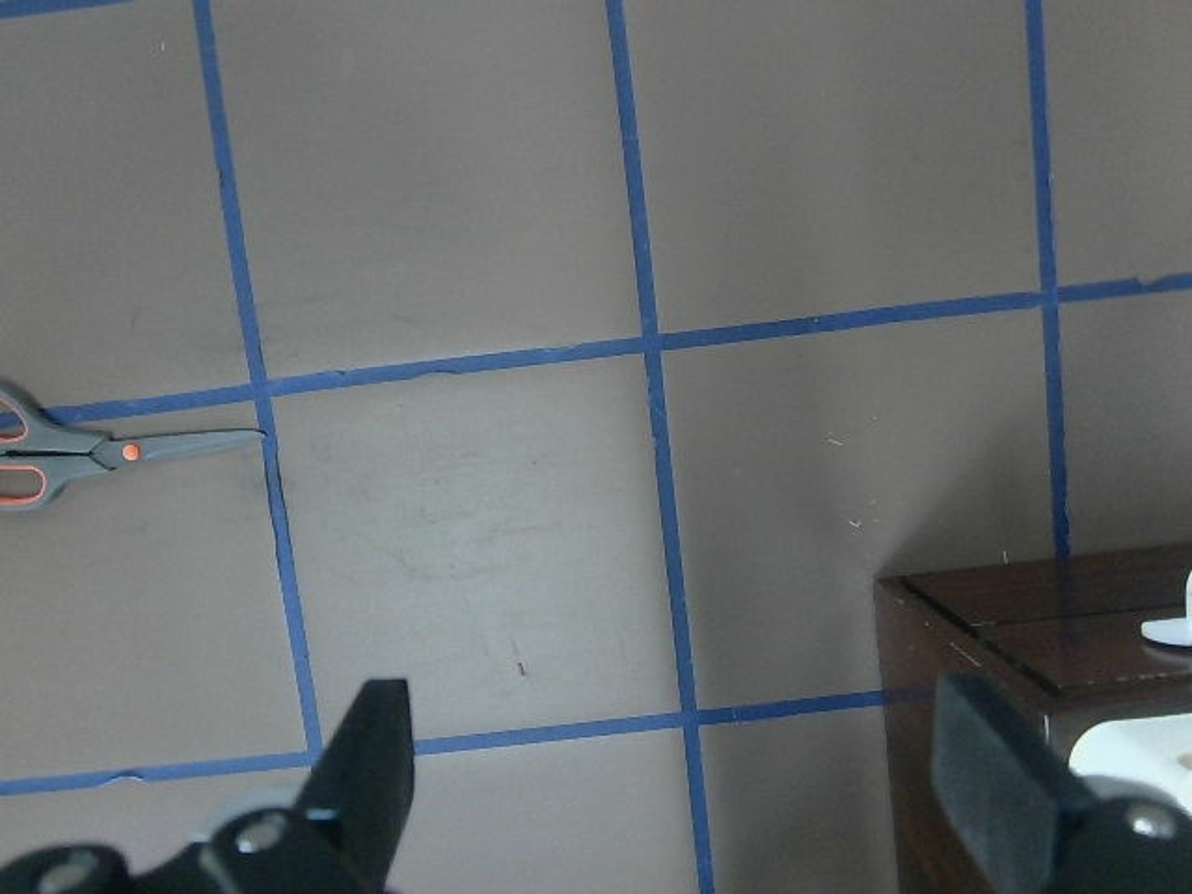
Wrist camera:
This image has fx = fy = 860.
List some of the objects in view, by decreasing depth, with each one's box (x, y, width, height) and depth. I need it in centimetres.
- gray scissors: [0, 384, 264, 126], 53.5 cm
- dark brown wooden box: [875, 546, 317, 348], 41.4 cm
- white plastic object: [1069, 713, 123, 103], 32.5 cm

